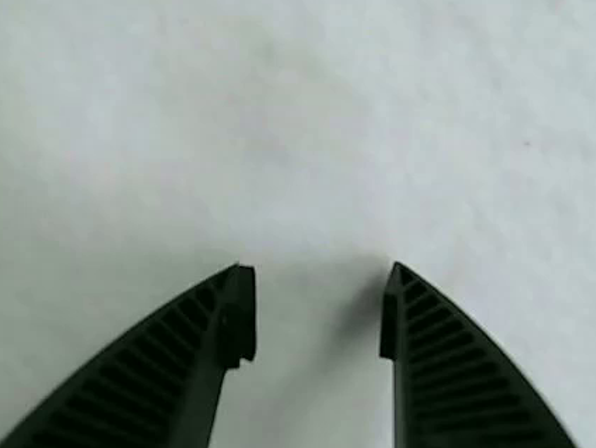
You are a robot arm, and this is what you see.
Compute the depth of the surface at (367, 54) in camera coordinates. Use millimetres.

137

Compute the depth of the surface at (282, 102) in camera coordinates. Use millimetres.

138

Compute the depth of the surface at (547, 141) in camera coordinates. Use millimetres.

138

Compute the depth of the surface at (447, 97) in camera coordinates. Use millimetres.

138

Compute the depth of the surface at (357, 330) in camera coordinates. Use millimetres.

143

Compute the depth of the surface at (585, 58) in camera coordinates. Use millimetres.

136

